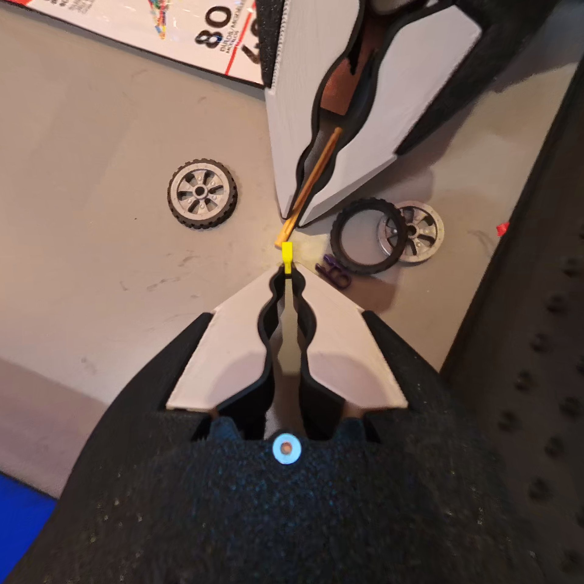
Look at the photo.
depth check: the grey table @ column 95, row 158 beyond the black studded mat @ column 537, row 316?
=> Yep.
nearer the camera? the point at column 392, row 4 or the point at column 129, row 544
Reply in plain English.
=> The point at column 129, row 544, by the look of it.
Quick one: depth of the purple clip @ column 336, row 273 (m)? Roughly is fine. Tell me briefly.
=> 0.15 metres, roughly.
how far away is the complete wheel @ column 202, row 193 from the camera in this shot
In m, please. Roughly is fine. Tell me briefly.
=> 0.16 metres.
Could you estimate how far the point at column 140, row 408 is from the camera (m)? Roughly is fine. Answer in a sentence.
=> The depth is 0.06 metres.
